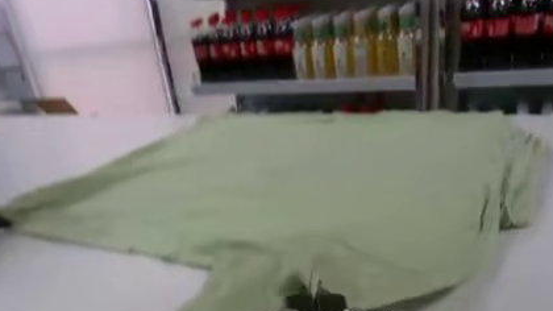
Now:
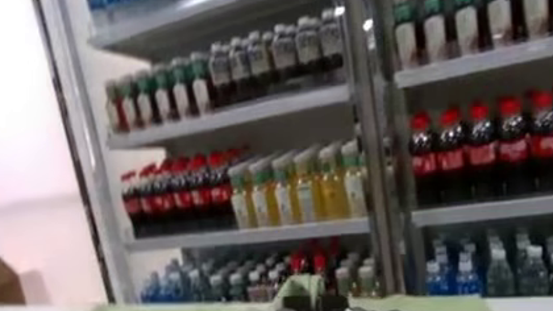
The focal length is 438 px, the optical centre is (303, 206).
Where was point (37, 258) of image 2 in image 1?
[99, 100]
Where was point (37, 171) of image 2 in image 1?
[95, 16]
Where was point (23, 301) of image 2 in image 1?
hidden
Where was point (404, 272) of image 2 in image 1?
hidden
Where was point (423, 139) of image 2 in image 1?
[475, 5]
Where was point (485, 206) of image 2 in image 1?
[519, 72]
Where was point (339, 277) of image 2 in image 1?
hidden
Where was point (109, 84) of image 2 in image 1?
out of view
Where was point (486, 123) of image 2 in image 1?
out of view
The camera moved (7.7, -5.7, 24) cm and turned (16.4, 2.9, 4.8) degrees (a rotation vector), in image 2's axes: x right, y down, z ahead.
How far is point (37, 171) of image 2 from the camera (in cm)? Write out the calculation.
Match in image 1: (95, 16)
Lens distortion: small
Corrected for the turn = (95, 16) rotated by (-16.4, -2.9, -4.8) degrees = (74, 166)
Shift in x = 74 - 37 = 37 px
Pixels from centre = 74 - 303 = -229 px
Depth = (focal length × move right - pixels from centre × move ahead) / shift = (438 × 7.7 - (-229) × 24) / 37 = (3372.6 - (-5496)) / 37 = 8868.6 / 37 = 239.7 cm
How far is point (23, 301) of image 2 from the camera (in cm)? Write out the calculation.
Match in image 1: hidden, so can't triangulate
Depth ≈ 262.7 cm
